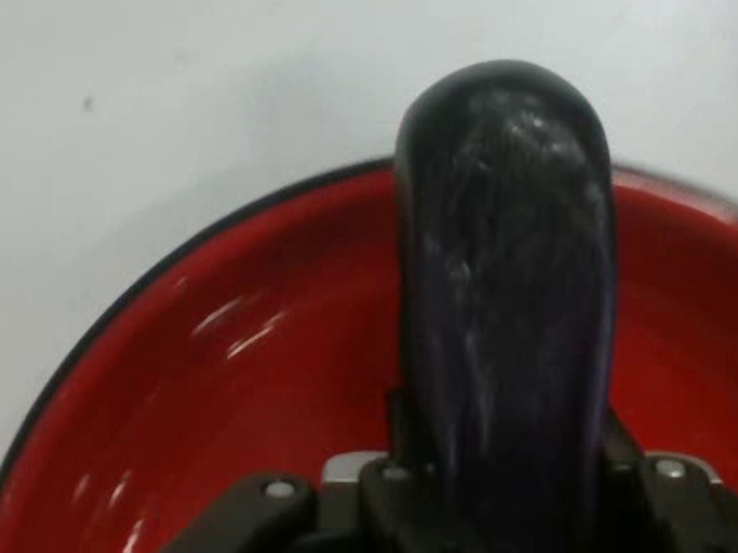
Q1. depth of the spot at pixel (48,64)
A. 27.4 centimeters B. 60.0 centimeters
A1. A.

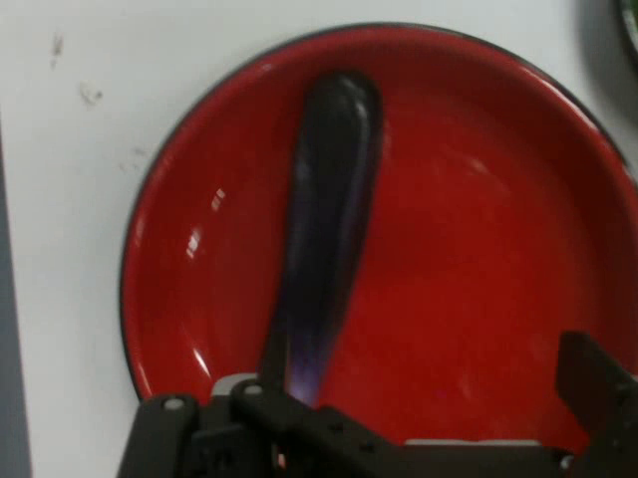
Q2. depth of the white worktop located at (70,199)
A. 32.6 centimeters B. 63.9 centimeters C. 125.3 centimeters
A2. A.

